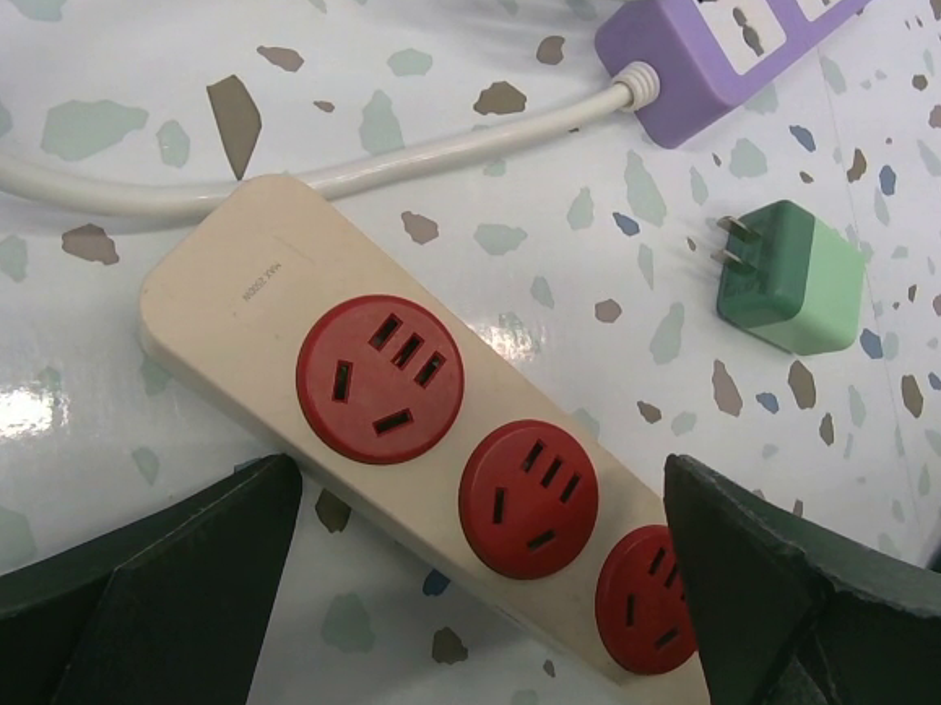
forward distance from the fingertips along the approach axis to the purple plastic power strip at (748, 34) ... 14 centimeters.
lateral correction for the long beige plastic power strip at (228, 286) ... Left.
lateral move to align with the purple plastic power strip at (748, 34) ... 9 centimeters right.
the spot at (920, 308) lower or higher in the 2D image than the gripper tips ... Higher.
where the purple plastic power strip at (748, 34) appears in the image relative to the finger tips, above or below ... Above.
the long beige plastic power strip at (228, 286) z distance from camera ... 12 centimeters.
